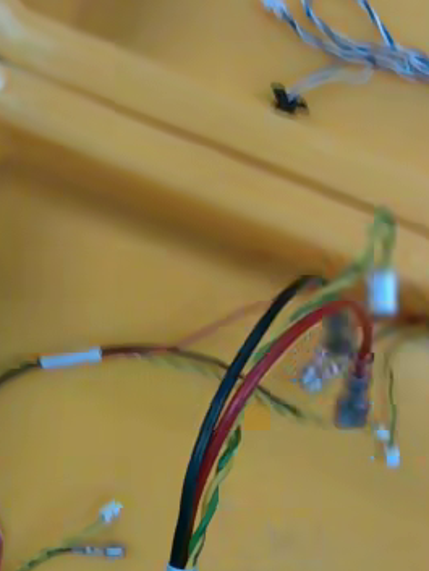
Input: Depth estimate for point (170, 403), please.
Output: 25.8 centimeters.
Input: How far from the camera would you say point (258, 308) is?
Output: 25.9 centimeters.
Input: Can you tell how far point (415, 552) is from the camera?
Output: 27.2 centimeters.
